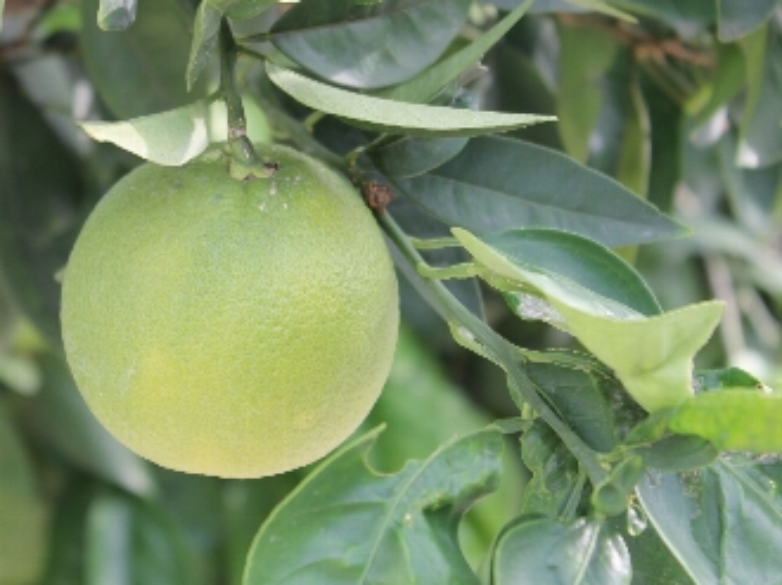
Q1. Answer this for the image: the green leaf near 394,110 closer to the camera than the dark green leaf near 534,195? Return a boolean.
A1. True

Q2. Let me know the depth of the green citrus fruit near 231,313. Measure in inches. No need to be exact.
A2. 17

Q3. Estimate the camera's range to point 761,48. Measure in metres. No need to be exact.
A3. 0.58

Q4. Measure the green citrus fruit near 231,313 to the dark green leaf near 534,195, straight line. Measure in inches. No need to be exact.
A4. 4

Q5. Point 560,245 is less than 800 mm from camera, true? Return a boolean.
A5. True

